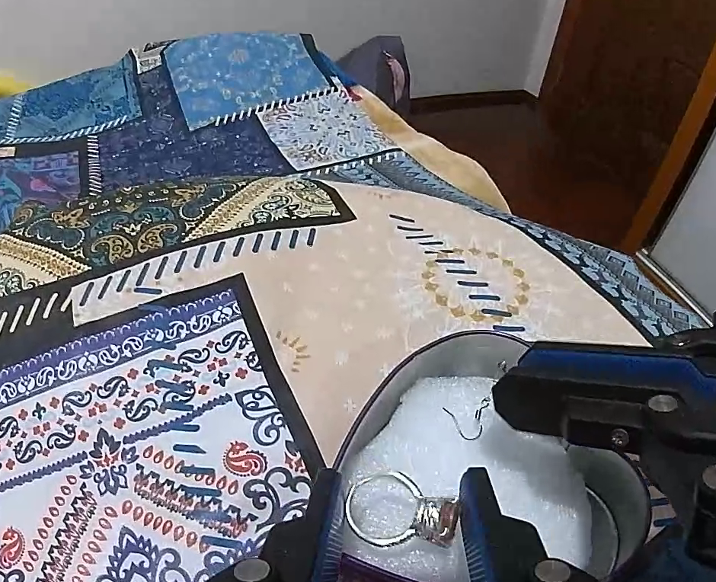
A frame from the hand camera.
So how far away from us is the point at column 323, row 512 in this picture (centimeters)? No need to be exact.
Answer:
Depth: 9 cm.
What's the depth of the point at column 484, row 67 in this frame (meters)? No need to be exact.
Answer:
The camera is 1.79 m from the point at column 484, row 67.
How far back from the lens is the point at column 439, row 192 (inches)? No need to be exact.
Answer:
It's about 17 in away.
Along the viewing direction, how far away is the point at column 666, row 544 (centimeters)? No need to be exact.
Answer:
Estimated at 13 cm.
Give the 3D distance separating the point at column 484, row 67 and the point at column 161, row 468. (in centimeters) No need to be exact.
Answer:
My estimate is 202 cm.
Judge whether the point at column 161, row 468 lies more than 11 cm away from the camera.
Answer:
Yes.
